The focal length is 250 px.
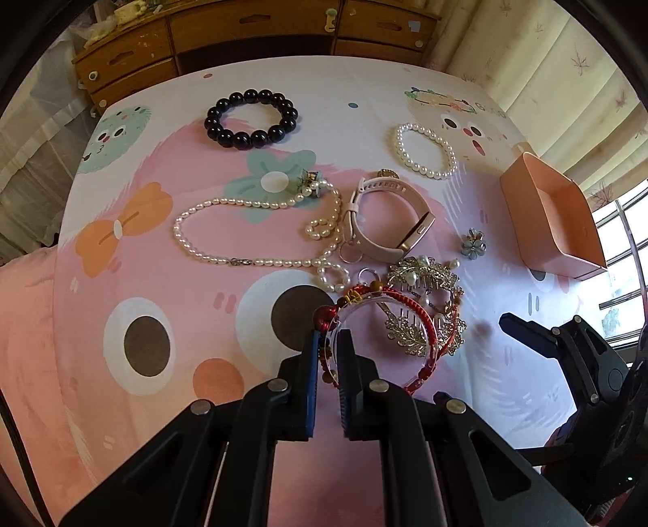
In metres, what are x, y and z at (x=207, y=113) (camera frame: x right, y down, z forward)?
(-0.111, -0.155, 0.183)

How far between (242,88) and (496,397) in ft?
1.296

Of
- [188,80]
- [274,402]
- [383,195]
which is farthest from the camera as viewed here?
[188,80]

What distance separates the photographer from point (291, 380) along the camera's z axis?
8.5 centimetres

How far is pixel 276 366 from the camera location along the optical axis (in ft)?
0.466

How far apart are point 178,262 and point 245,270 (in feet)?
0.165

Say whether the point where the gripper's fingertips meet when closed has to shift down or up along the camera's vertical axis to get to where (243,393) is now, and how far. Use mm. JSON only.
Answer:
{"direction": "down", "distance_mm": 37}

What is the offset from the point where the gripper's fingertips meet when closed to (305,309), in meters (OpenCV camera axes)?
(-0.011, -0.013, 0.024)

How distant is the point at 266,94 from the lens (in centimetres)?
19.8

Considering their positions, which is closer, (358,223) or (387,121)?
(358,223)

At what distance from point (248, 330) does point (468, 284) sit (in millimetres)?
166

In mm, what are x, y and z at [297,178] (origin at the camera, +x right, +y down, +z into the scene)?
(-19, -74, 183)

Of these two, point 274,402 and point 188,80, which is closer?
point 274,402

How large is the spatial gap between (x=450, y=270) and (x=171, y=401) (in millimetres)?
220

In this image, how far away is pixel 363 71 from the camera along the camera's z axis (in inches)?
9.93

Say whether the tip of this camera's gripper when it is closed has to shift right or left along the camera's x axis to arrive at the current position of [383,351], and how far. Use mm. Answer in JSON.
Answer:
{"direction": "right", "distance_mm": 39}

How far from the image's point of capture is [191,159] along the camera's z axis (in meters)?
0.178

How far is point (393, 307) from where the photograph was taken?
152 mm

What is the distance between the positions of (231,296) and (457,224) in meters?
0.188

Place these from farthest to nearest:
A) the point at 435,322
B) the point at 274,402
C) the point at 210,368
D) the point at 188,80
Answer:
the point at 188,80 → the point at 435,322 → the point at 210,368 → the point at 274,402

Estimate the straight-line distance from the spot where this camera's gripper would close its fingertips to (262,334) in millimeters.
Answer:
40

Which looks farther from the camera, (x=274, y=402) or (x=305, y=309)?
(x=305, y=309)

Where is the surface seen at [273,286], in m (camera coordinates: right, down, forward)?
(-0.031, 0.007, 0.156)

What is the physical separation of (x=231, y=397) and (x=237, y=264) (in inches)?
3.34

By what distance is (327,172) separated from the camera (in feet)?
0.614

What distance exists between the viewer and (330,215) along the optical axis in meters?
0.175

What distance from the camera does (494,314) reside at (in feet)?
0.558
